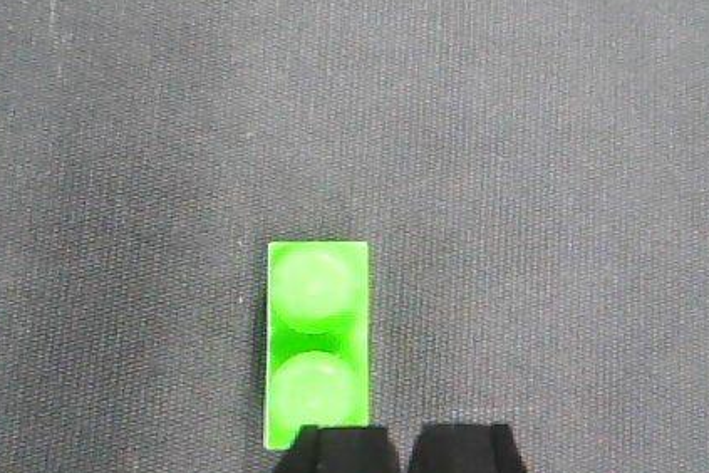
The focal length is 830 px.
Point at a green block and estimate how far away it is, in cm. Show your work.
Pixel: (317, 280)
Edge pixels: (267, 345), (367, 345)
Size in the image = 367 − 267 = 100 px
Actual size ≈ 2.9 cm
Depth = focal length × actual size / size in the image = 830 × 2.9 / 100 = 24.1 cm
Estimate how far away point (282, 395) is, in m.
0.227
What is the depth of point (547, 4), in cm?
30.1
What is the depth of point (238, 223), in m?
0.284
